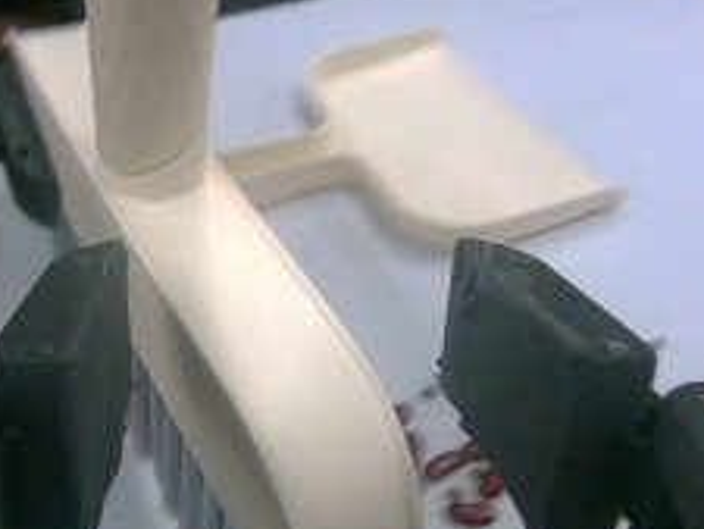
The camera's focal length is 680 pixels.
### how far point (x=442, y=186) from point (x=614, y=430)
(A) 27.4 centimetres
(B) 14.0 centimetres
A

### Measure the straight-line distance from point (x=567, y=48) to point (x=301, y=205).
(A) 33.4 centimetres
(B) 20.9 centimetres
B

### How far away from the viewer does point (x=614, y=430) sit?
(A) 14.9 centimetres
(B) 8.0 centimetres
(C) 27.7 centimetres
B

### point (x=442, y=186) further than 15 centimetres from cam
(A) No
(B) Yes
B

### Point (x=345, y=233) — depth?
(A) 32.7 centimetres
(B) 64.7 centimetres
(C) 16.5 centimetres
A

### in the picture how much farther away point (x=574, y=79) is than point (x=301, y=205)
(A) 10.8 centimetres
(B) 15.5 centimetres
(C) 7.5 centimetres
C

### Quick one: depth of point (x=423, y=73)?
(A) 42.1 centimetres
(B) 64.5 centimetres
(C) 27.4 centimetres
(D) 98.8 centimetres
A

